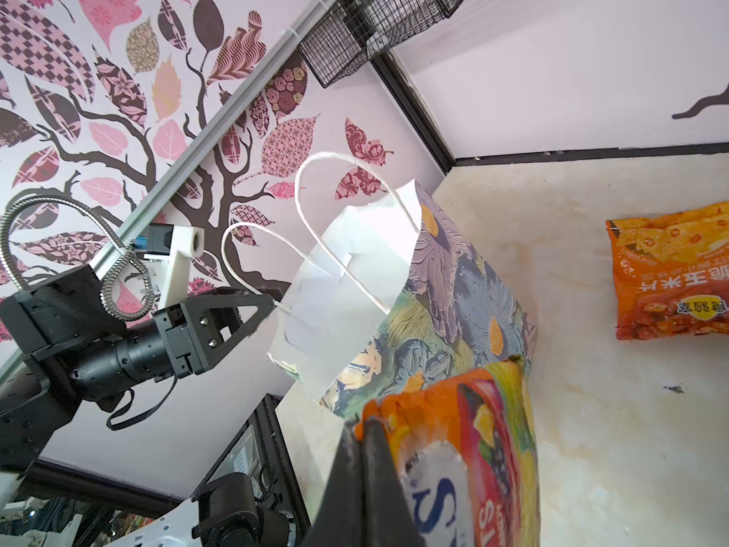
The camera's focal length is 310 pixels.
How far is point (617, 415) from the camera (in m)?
0.305
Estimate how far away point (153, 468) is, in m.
0.679
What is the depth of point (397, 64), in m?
0.708
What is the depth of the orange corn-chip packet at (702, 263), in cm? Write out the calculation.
True span ≈ 12.9 cm
Edge pixels: (693, 211), (715, 332)
Apparent span = √((715 − 693)² + (332 − 211)²) = 123 px
Distance from the camera = focal length × true span ÷ apparent span = 310 × 12.9 ÷ 123 = 32.5 cm
